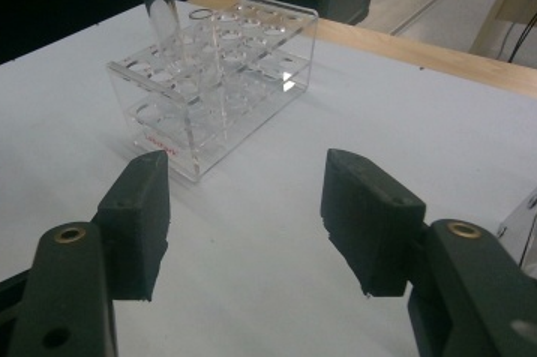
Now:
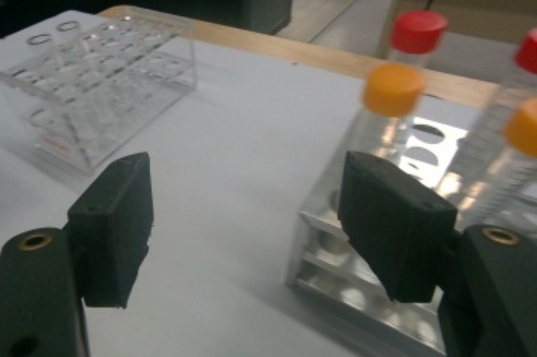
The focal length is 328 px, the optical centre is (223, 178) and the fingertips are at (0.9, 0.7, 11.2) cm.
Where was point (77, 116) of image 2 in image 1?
[194, 118]
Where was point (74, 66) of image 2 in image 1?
[192, 60]
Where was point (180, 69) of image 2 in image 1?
[296, 69]
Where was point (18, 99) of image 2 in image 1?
[128, 93]
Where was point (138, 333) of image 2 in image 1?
out of view
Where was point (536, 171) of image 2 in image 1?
out of view
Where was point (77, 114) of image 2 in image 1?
[194, 117]
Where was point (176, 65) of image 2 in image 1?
[290, 63]
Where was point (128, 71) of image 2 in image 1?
[247, 69]
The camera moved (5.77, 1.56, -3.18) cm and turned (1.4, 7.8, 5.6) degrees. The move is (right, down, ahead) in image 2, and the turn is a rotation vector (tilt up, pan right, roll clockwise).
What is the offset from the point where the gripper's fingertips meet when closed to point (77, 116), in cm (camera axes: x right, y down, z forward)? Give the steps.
Match in image 1: (194, 118)
Lens distortion: small
With the camera's turn undone = (194, 118) rotated by (-1.4, -7.8, -5.6) degrees = (143, 130)
Disparity in x = 143 − 77 = 66 px
Pixels from centre = 143 − 223 = -80 px
Depth = (focal length × move right − pixels from centre × move ahead) ÷ disparity = (328 × 5.77 − (-80) × (-3.18)) ÷ 66 = (1892.56 − 254.4) ÷ 66 = 1638.16 ÷ 66 = 24.8 cm
Right of the camera = (x − centre x) × depth ÷ focal length = (77 − 223) × 24.8 ÷ 328 = -11.0 cm
Down from the camera = (y − centre y) × depth ÷ focal length = (116 − 178) × 24.8 ÷ 328 = -4.7 cm
From the fingertips = (right, down, depth) − fingertips = (-11.0, -4.7, 24.8) − (0.9, 0.7, 11.2) = (-11.9, -5.4, 13.6) cm
Would the fingertips close on that exact spot? no
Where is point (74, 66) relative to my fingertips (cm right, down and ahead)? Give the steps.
Match in image 1: (192, 60)
Lens distortion: small
With the camera's turn undone = (192, 60) rotated by (-1.4, -7.8, -5.6) degrees = (135, 72)
Disparity in x = 135 − 74 = 61 px
Pixels from centre = 135 − 223 = -88 px
Depth = (focal length × move right − pixels from centre × move ahead) ÷ disparity = (328 × 5.77 − (-88) × (-3.18)) ÷ 61 = (1892.56 − 279.84) ÷ 61 = 1612.72 ÷ 61 = 26.4 cm
Right of the camera = (x − centre x) × depth ÷ focal length = (74 − 223) × 26.4 ÷ 328 = -12.0 cm
Down from the camera = (y − centre y) × depth ÷ focal length = (66 − 178) × 26.4 ÷ 328 = -9.0 cm
From the fingertips = (right, down, depth) − fingertips = (-12.0, -9.0, 26.4) − (0.9, 0.7, 11.2) = (-12.9, -9.7, 15.2) cm
Would the fingertips close on that exact spot? no
